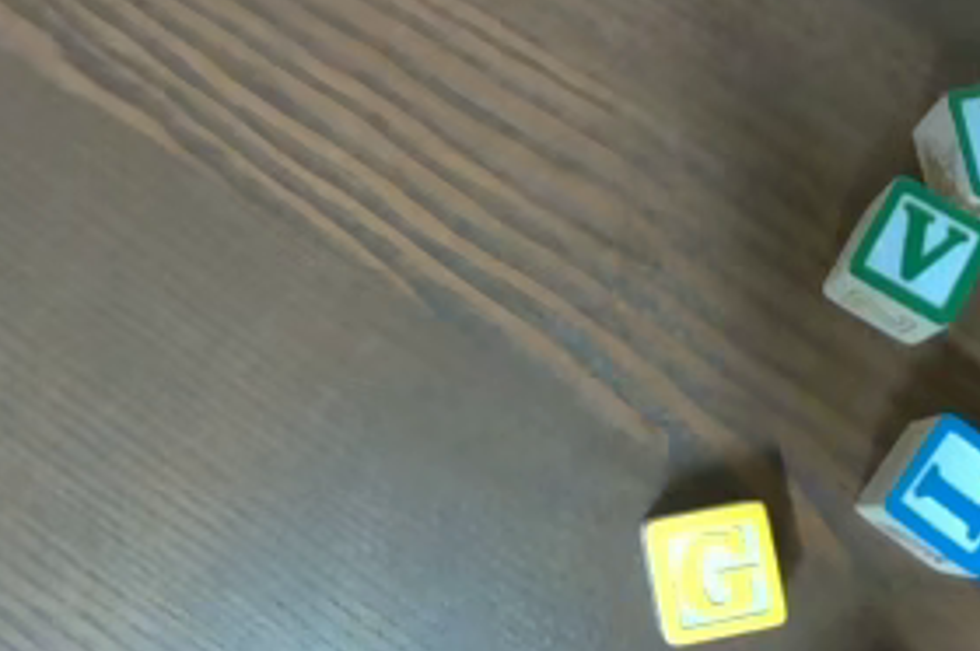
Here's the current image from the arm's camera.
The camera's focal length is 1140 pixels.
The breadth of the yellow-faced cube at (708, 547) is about 3.1 centimetres.
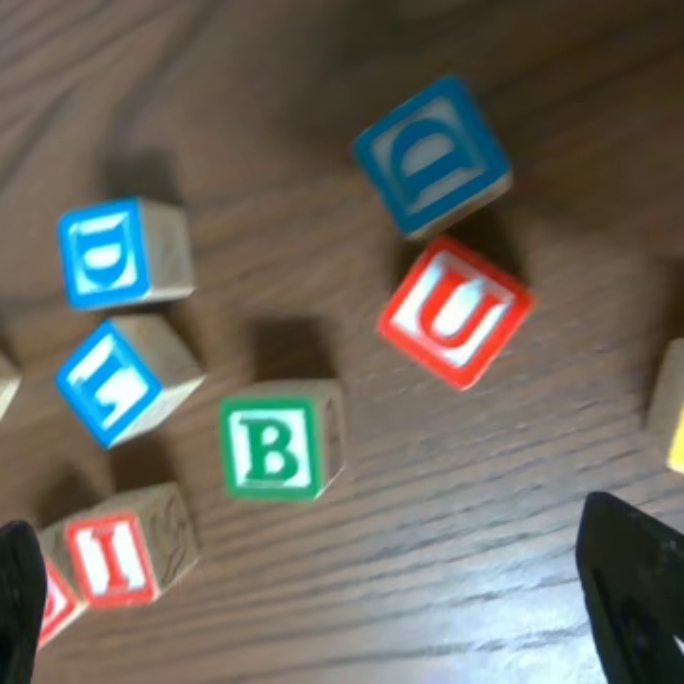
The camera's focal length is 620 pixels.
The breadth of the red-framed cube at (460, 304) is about 3.0 centimetres.
